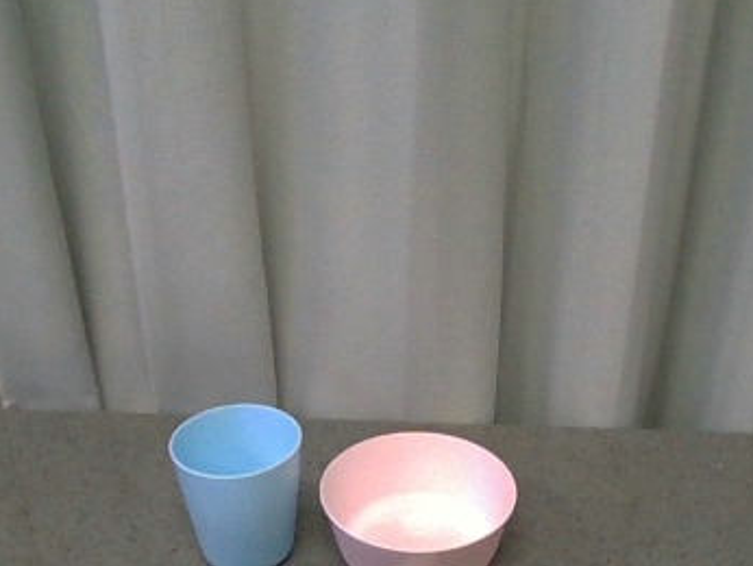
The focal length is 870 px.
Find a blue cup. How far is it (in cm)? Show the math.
Pixel: (233, 451)
Edges: (188, 505), (298, 470)
Apparent size = √((298 - 188)² + (505 - 470)²) = 115 px
Actual size ≈ 6.7 cm
Distance from the camera = focal length · actual size / apparent size = 870 · 6.7 / 115 = 50.7 cm
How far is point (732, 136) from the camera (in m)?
0.588
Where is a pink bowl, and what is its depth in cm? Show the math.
Pixel: (416, 501)
Edges: (325, 512), (510, 512)
Apparent size = 510 - 325 = 185 px
Actual size ≈ 11.4 cm
Distance from the camera = focal length · actual size / apparent size = 870 · 11.4 / 185 = 53.6 cm
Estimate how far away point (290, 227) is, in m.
0.619
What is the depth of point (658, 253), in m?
0.625
